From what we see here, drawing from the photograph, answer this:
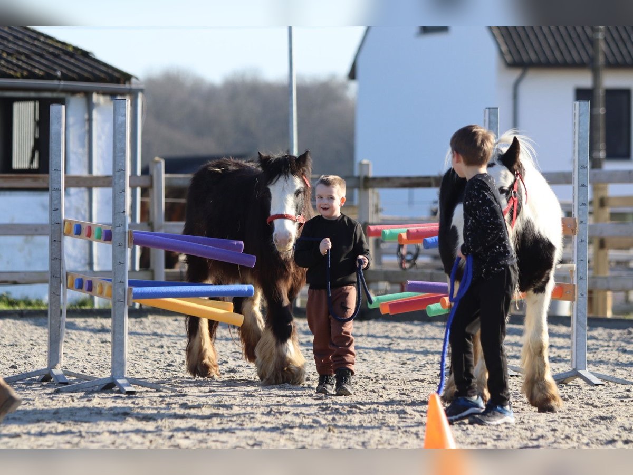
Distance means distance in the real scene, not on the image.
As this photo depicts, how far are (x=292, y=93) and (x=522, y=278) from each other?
19.0m

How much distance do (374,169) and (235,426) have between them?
138ft

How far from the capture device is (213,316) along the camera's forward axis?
10.2 m

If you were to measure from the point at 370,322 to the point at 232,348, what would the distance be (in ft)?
14.9

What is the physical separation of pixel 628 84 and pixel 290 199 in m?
35.7

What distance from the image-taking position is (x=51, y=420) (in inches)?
320

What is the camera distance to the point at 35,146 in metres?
26.0

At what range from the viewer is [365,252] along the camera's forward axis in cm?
1040

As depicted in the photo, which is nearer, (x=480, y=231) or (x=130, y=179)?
(x=480, y=231)

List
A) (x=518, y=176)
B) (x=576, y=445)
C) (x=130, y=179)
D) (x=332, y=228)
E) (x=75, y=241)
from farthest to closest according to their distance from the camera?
1. (x=75, y=241)
2. (x=130, y=179)
3. (x=332, y=228)
4. (x=518, y=176)
5. (x=576, y=445)

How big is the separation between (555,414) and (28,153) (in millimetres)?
18362

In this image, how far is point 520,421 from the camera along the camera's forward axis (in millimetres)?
8461

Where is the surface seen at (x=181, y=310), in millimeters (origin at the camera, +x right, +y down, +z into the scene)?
(-867, 468, 10164)

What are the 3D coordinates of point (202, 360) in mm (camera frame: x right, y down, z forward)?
(-845, 915, 11781)

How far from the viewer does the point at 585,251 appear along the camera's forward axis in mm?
11359

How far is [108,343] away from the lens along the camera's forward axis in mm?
15492

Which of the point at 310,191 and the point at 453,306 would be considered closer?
the point at 453,306

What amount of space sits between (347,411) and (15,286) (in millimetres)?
16676

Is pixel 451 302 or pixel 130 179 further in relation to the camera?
pixel 130 179

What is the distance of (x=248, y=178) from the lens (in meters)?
12.2

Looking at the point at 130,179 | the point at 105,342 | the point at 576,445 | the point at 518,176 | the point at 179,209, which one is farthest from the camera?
the point at 179,209

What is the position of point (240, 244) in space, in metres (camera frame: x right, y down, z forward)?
(-0.51, 0.05, 10.63)

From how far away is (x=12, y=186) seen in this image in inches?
780
